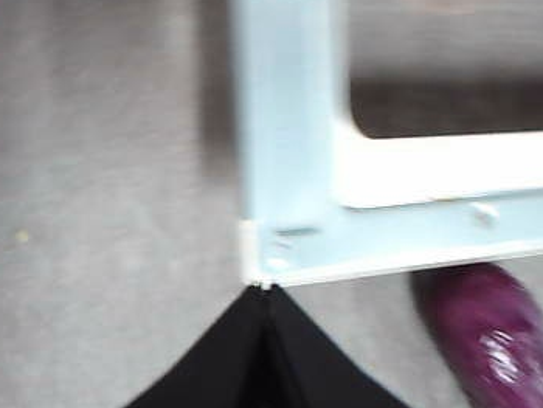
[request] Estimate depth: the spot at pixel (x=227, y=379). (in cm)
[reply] 9.5
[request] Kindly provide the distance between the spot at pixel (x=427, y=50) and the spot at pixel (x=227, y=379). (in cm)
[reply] 20.5
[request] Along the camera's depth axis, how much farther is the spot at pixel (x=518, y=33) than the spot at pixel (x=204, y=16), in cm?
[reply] 5.9
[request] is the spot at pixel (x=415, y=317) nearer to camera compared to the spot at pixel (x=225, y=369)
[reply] no
